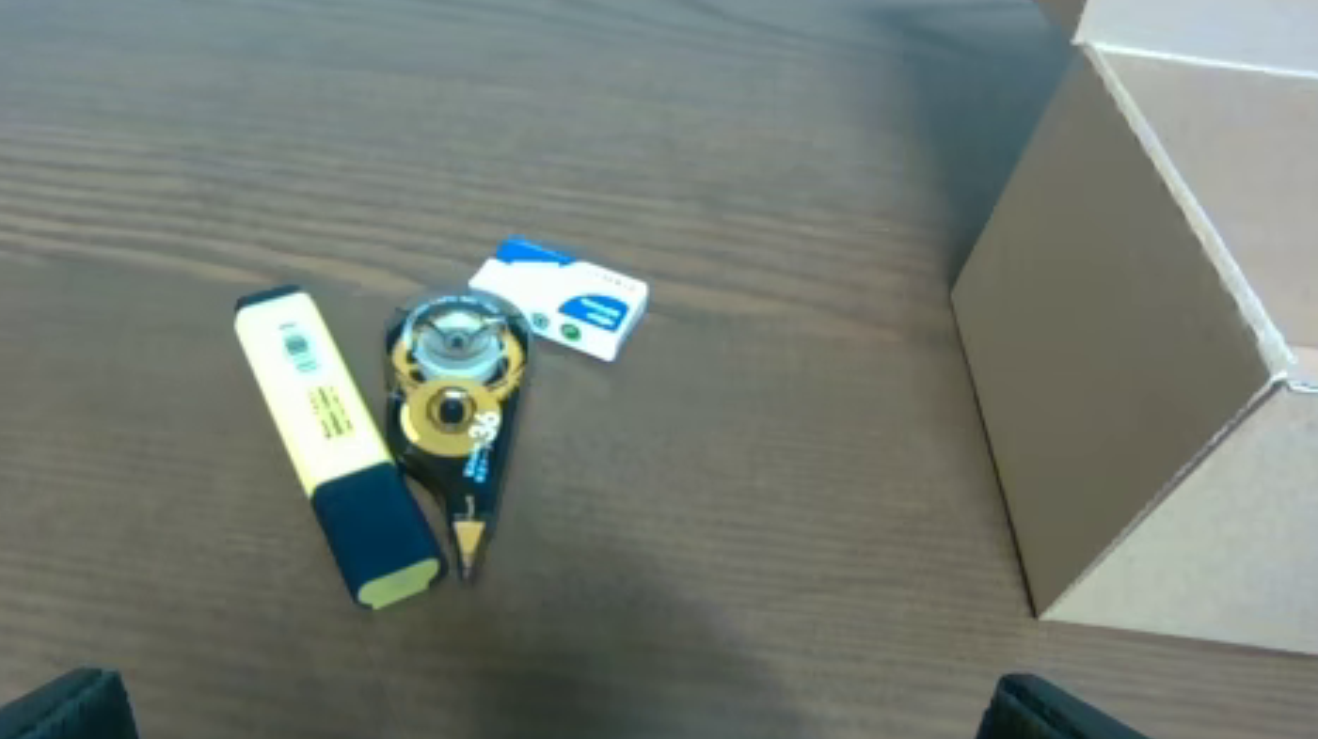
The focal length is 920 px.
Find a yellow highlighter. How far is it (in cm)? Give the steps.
Position in the image: (388, 557)
Endpoints: (295, 463), (373, 423)
Size in pixels = sqrt((373 - 295)^2 + (463 - 423)^2) = 88 px
Real size: about 2.4 cm
Distance = focal length * real size / size in pixels = 920 * 2.4 / 88 = 25.1 cm
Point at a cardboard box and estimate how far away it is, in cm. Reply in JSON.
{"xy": [1203, 280], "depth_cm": 20.0}
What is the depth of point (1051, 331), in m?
0.263
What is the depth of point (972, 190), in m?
0.385
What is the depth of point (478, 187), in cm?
36.0
